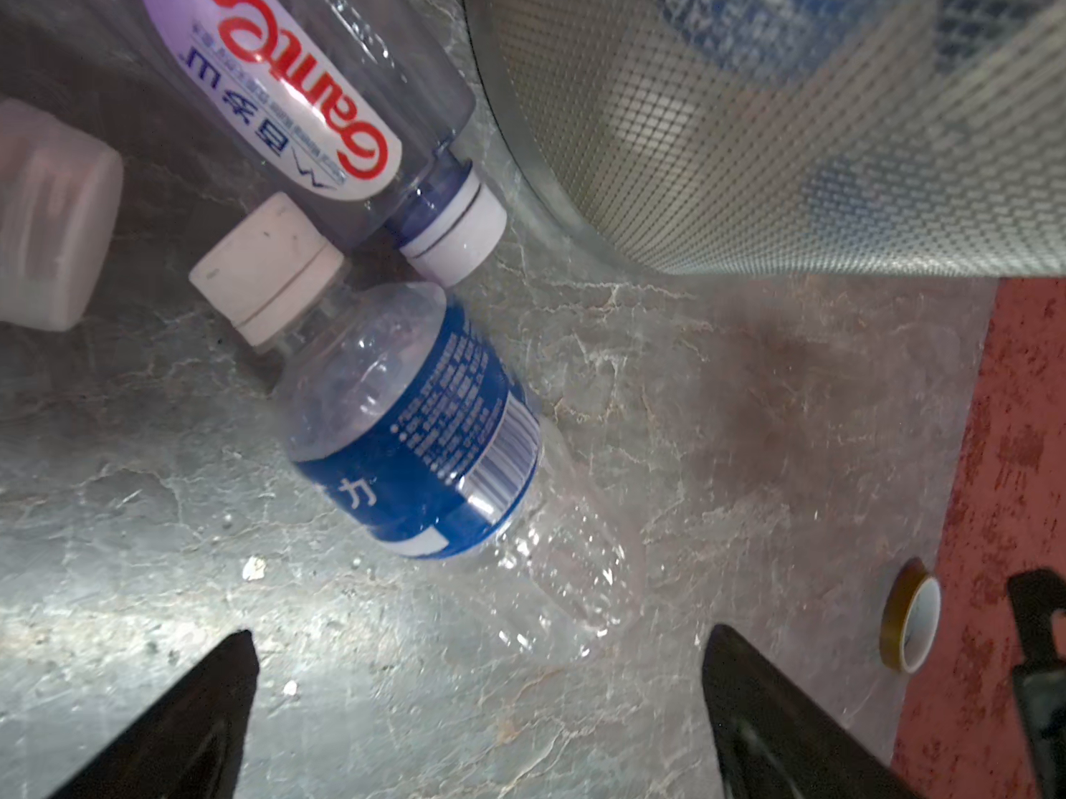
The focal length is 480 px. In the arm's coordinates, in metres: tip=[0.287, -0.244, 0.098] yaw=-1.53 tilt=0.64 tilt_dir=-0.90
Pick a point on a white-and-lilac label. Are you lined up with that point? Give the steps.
White-and-lilac label: pixel (302, 88)
Spot straight below the gripper: (343, 512)
Gap right in the picture ≈ -0.020 m
Gap up in the picture ≈ 0.108 m
Picture right, in the arm's axes = (cos(yaw), sin(yaw)) = (cos(-1.53), sin(-1.53)) = (0.041, -0.999)
Picture up, in the arm's axes = (-sin(yaw), cos(yaw)) = (0.999, 0.041)
Move = gap right · picture right + gap up · picture up = -0.020 · (0.041, -0.999) + 0.108 · (0.999, 0.041) = (0.107, 0.024) m
Target = tip + move = (0.287, -0.244) + (0.107, 0.024) = (0.394, -0.220) m
Length of the move = √(0.107² + 0.024²) = 0.110 m
Lined up (within 0.02 m)? 0.110 ≥ 0.02, so no
